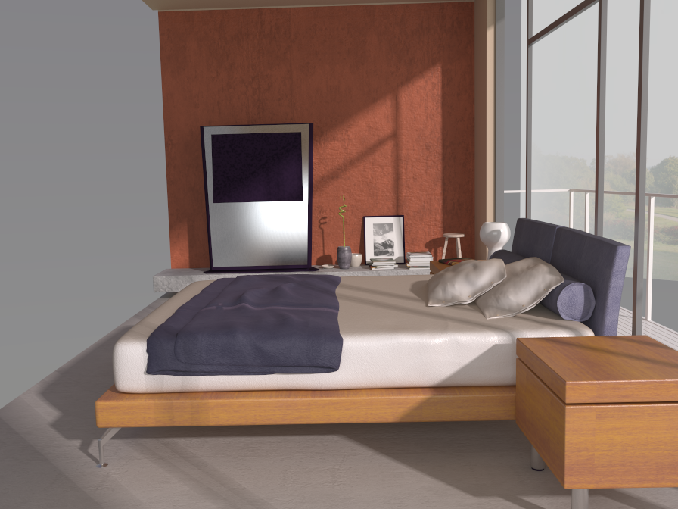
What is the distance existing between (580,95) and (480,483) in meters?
22.5

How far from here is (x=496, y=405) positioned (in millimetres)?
3013

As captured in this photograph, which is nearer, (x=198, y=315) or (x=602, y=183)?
(x=198, y=315)

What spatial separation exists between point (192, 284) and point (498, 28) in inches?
167

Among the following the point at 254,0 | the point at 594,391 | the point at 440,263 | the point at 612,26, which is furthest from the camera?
the point at 612,26

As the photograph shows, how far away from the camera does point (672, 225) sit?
21.6 m

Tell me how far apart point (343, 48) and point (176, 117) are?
201 cm

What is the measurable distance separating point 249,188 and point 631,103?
61.0 ft

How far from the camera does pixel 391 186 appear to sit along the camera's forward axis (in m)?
7.61

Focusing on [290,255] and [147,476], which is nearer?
[147,476]

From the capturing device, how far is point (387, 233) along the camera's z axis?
762 cm

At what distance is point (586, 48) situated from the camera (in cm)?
2267

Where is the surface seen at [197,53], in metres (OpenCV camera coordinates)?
(-1.57, -2.24, 7.42)

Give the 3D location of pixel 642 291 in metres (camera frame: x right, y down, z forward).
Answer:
(1.75, 0.22, 3.92)

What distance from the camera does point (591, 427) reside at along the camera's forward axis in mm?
2344

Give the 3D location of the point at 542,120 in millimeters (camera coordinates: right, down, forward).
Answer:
(7173, -4748, 23889)

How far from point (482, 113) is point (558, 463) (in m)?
5.28

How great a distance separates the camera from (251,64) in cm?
744

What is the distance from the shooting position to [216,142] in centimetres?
714

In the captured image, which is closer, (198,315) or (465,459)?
(465,459)

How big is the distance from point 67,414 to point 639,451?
114 inches

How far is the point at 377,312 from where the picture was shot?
3520 millimetres

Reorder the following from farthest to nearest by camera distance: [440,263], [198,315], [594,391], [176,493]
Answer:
[440,263] → [198,315] → [176,493] → [594,391]
